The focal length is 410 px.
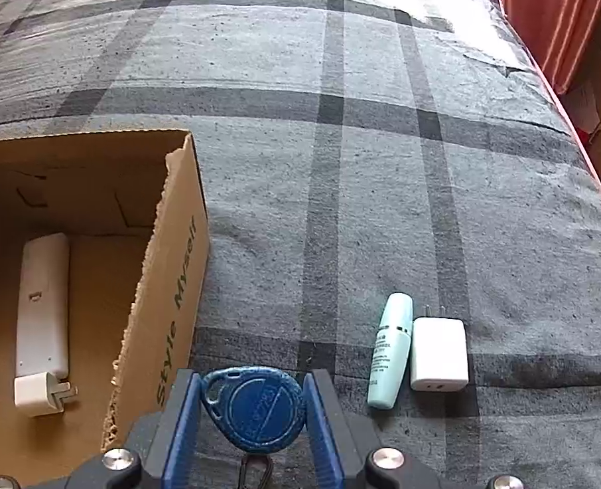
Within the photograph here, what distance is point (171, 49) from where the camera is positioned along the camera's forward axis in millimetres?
514

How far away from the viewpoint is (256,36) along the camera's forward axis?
1.770ft

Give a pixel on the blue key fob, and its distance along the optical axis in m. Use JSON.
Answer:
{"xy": [255, 406], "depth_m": 0.116}

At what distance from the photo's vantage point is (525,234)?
37.0 cm

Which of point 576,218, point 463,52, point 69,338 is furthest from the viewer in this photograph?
point 463,52

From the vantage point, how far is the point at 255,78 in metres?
0.476

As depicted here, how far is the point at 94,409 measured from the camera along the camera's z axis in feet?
0.819

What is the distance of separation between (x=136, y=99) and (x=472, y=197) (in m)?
0.394

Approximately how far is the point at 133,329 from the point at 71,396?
140 millimetres

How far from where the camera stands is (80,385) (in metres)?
0.259

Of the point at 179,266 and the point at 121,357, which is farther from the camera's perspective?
the point at 179,266

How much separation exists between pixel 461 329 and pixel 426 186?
0.159 meters

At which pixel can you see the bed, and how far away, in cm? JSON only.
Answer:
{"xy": [393, 161], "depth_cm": 41.1}

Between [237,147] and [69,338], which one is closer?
[69,338]

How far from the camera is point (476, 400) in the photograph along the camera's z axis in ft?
0.908

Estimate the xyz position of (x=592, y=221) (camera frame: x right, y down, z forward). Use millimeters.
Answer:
(336, -33, 381)

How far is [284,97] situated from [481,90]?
0.281 meters

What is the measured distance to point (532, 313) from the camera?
0.323 m

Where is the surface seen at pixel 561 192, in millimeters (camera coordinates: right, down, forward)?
(303, -65, 401)
